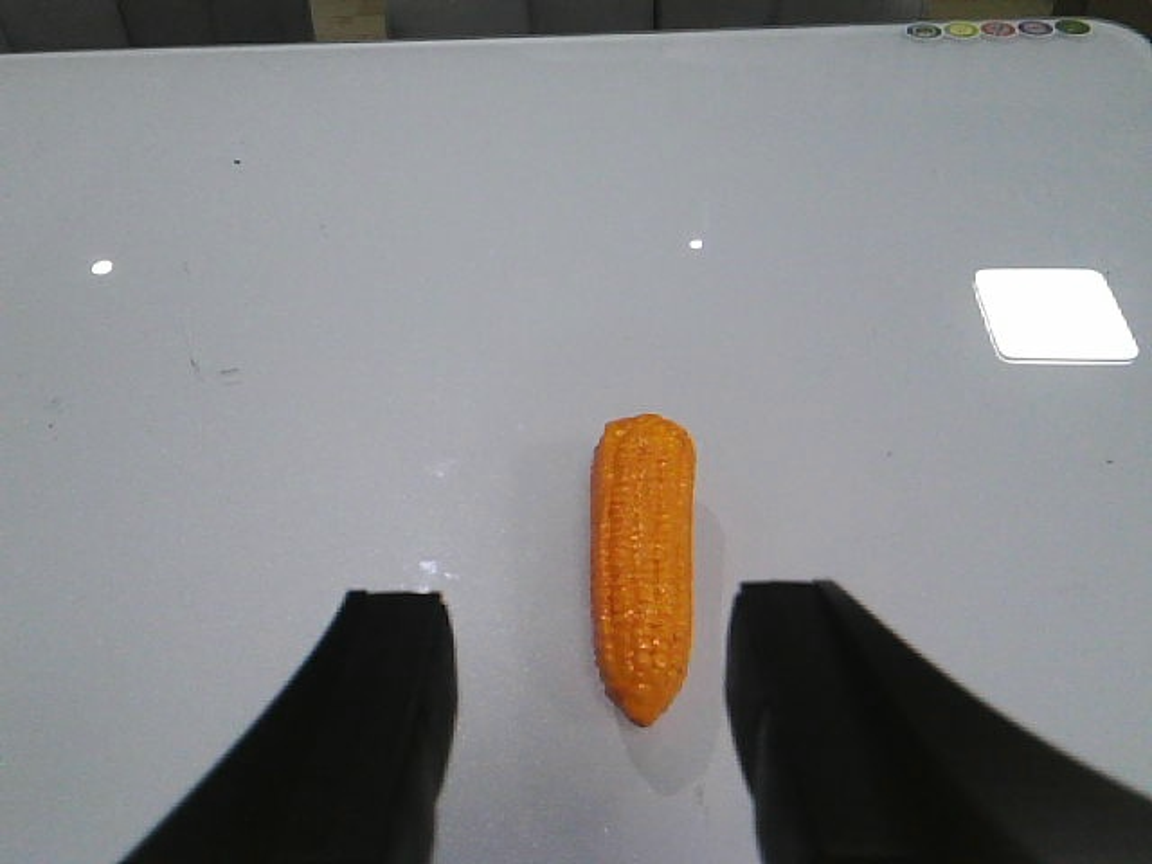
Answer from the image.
the corn end-to-end length:
13 cm.
